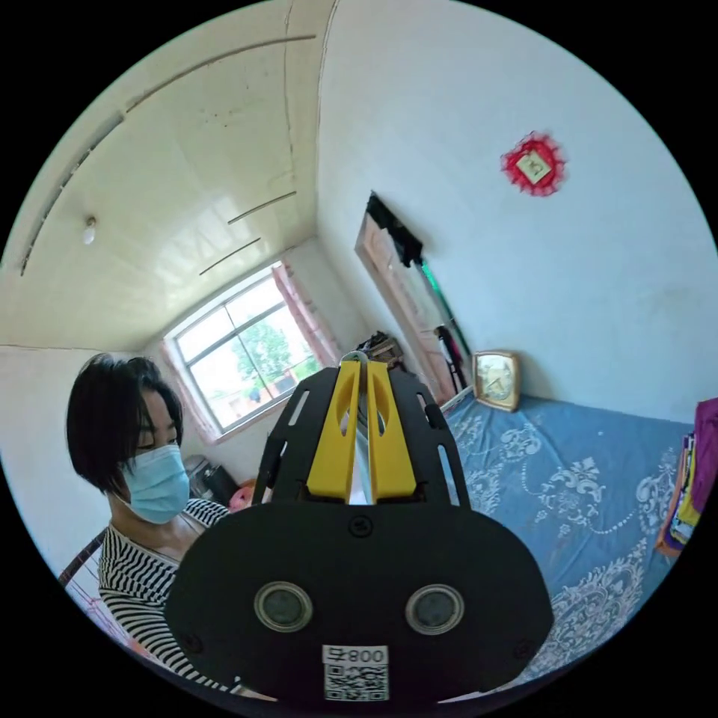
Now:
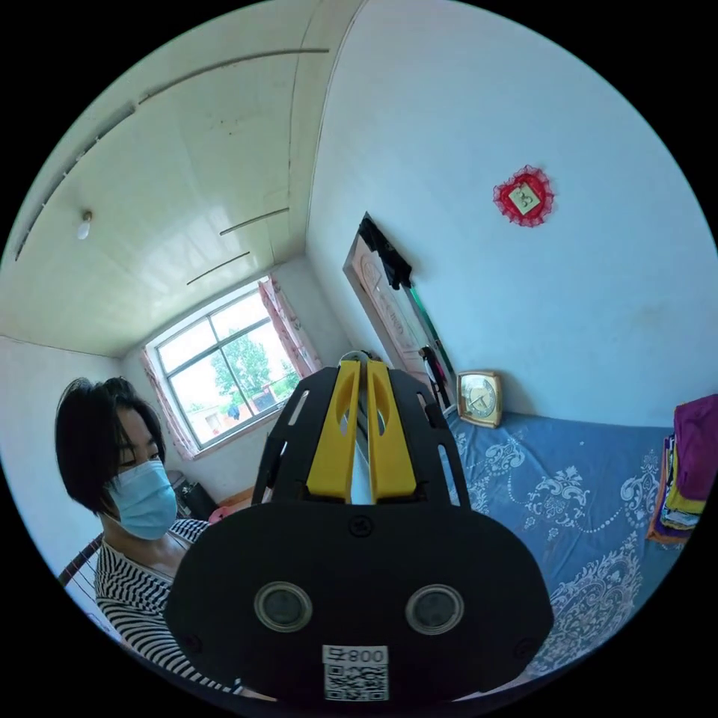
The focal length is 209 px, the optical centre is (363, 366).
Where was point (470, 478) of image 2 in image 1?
[483, 464]
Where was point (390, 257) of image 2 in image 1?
[399, 234]
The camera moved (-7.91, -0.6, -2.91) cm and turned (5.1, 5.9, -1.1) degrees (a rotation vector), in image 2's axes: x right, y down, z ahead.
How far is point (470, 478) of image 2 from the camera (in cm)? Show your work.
In image 1: (483, 464)
Lens distortion: too large to triangulate
Estimated depth ≈ 128.7 cm
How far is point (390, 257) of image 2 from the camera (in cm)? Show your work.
In image 1: (399, 234)
Lens distortion: too large to triangulate
Estimated depth ≈ 182.2 cm
